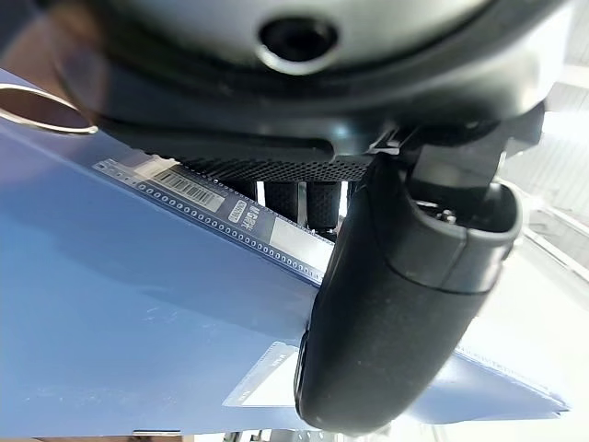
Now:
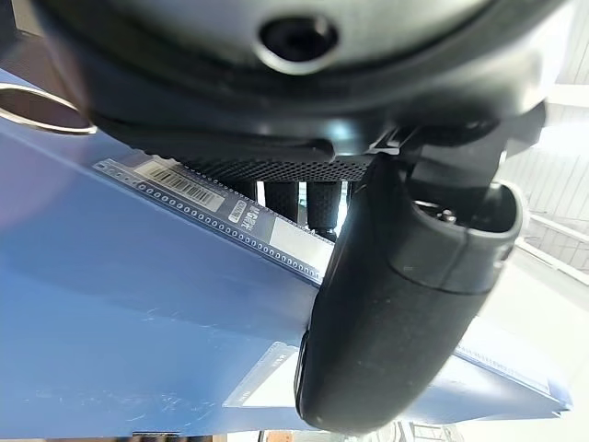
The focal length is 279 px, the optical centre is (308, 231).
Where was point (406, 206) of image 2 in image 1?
on the gripper
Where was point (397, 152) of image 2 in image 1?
on the gripper
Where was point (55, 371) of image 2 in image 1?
out of view
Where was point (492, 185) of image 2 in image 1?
on the gripper
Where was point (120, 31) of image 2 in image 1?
on the gripper
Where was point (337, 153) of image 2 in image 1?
on the gripper
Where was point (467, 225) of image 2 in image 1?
on the gripper
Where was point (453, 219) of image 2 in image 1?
on the gripper
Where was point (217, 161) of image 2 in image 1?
on the gripper
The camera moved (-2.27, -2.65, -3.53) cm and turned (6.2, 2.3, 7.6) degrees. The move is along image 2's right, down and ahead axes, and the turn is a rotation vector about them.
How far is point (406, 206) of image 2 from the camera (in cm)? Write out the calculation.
Match in image 1: it moves with the camera, so can't triangulate
Estimated depth ≈ 5.0 cm
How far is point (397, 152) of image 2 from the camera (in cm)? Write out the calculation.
Match in image 1: it moves with the camera, so can't triangulate
Estimated depth ≈ 5.7 cm
